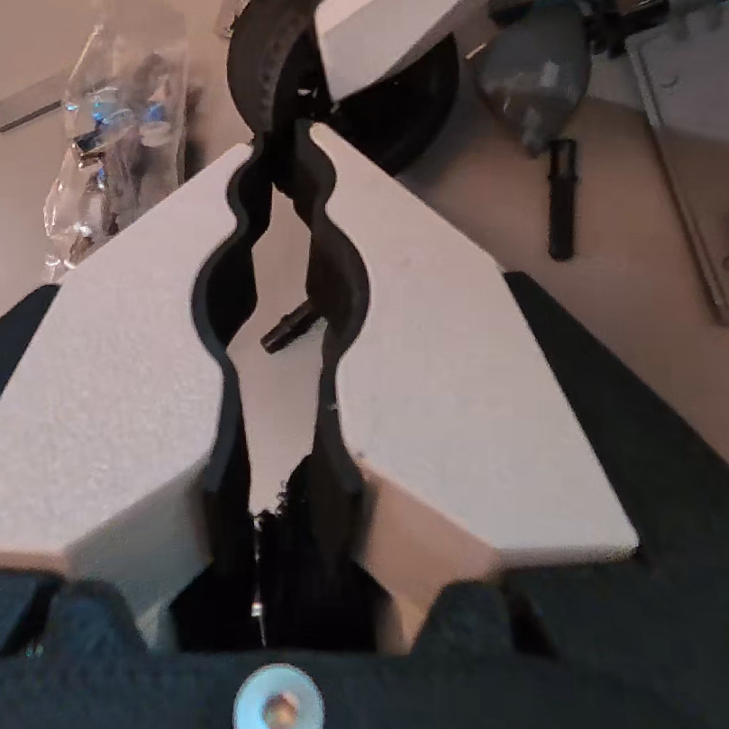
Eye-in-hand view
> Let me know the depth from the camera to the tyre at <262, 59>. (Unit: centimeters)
The tyre at <262, 59> appears at a camera distance of 12 cm.
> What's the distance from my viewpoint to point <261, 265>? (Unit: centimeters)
Point <261, 265> appears at a camera distance of 17 cm.
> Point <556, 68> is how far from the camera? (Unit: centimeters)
The distance from the camera to point <556, 68> is 14 cm.
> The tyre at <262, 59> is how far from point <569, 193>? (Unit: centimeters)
The actual distance between point <569, 193> and the tyre at <262, 59> is close to 7 cm.
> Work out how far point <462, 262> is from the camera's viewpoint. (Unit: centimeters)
The camera sees point <462, 262> at a depth of 10 cm.
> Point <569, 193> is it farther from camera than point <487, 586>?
yes
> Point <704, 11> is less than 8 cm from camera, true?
no
